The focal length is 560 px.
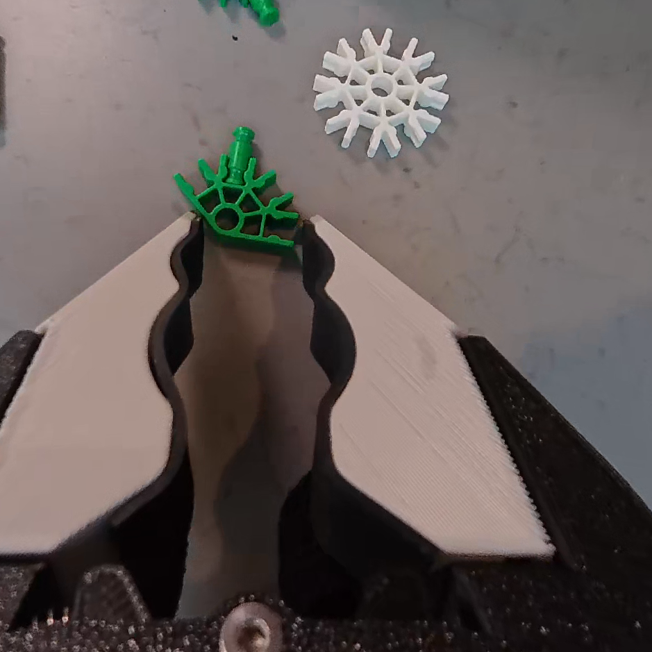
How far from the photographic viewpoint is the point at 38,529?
64mm

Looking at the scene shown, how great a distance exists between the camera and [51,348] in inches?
3.46

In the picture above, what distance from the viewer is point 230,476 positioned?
143mm

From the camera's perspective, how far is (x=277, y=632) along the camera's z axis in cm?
5.6

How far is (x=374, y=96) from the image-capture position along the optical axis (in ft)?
0.517

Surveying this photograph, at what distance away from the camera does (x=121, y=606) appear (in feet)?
0.189
